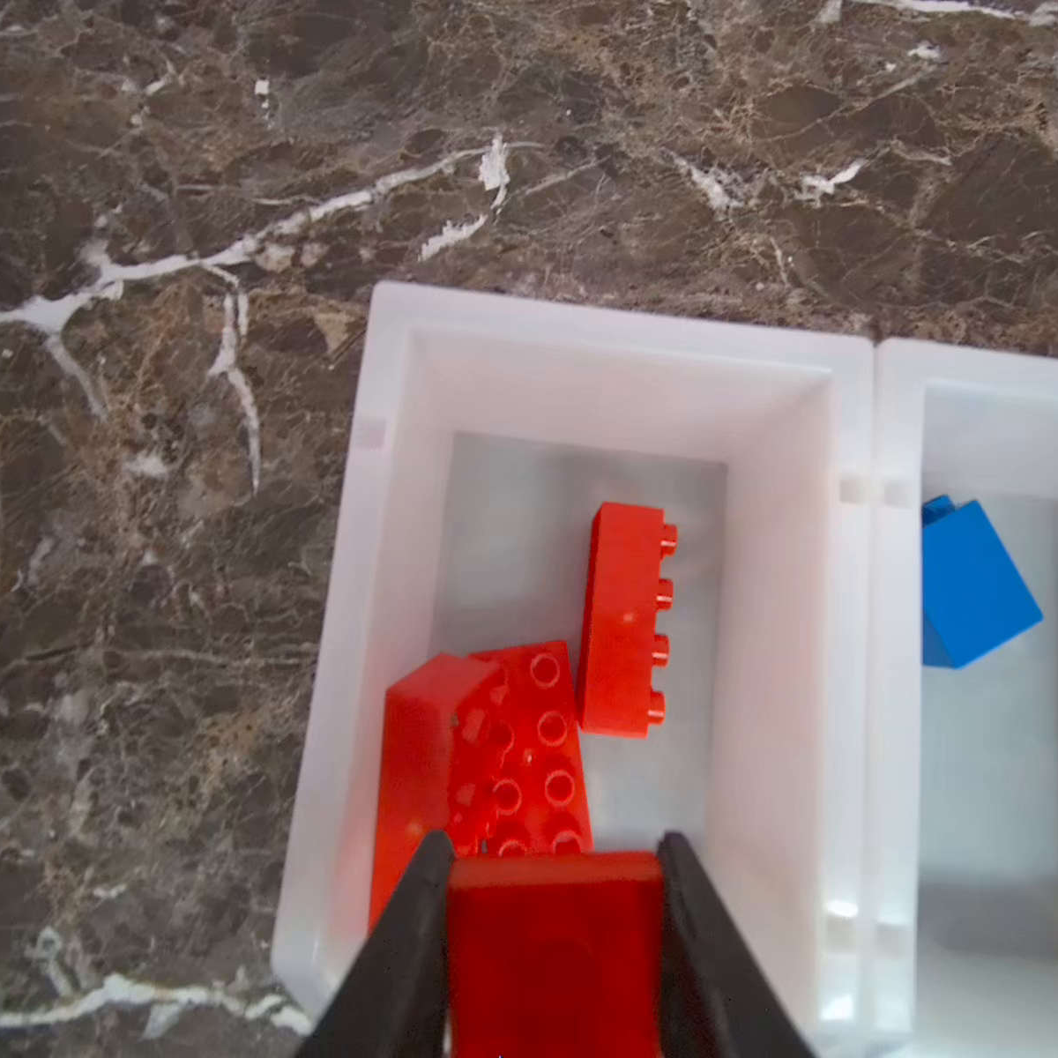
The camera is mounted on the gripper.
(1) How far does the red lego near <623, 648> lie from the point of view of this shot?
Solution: About 17.6 centimeters.
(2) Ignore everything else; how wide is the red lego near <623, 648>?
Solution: I'd say 2.1 centimeters.
